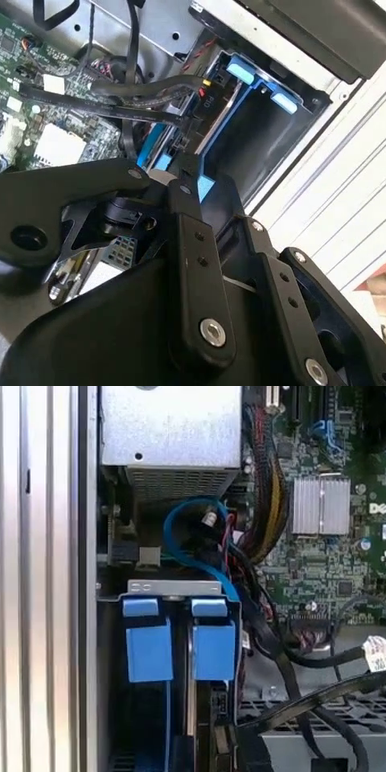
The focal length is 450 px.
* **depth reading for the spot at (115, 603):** 8.5 inches.
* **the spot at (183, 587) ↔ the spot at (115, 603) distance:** 1.3 inches.
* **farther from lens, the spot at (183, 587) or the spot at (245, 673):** The spot at (245, 673).
